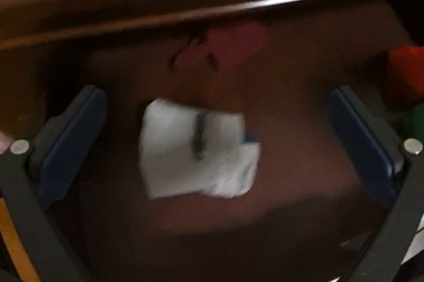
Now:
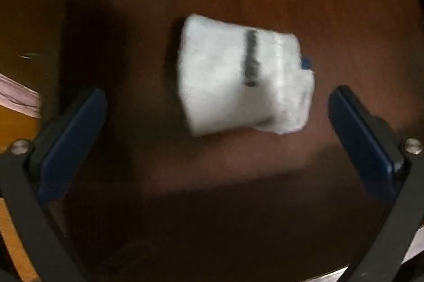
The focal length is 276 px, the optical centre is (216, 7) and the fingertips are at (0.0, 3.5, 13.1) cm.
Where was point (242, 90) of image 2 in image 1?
[193, 162]
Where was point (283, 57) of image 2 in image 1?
[229, 135]
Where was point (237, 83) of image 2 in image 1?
[189, 156]
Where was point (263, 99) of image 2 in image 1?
[212, 169]
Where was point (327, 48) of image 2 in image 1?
[275, 122]
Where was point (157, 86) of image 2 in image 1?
[122, 158]
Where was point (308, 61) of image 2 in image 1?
[254, 136]
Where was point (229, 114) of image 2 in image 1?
[182, 181]
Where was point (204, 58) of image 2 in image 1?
[161, 137]
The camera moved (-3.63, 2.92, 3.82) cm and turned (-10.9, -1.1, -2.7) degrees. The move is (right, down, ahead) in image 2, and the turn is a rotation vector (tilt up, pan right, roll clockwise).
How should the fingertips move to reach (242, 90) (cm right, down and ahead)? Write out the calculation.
Match in image 1: (193, 162)
Lens distortion: too large to triangulate
Depth by eye ≈ 17.3 cm
Right of the camera ≈ 1.7 cm
Down from the camera ≈ 5.4 cm
From the fingertips = (right, down, depth) - fingertips = (1.7, 5.4, 17.3) - (0.0, 3.5, 13.1) = (1.7, 1.9, 4.2) cm
Would the fingertips close on that exact spot? no
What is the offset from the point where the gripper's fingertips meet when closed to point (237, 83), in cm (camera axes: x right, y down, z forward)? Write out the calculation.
Match in image 1: (189, 156)
Lens distortion: too large to triangulate
Depth by eye ≈ 17.5 cm
Right of the camera ≈ 1.4 cm
Down from the camera ≈ 5.0 cm
From the fingertips = (right, down, depth) - fingertips = (1.4, 5.0, 17.5) - (0.0, 3.5, 13.1) = (1.4, 1.5, 4.4) cm
Would the fingertips close on that exact spot? no
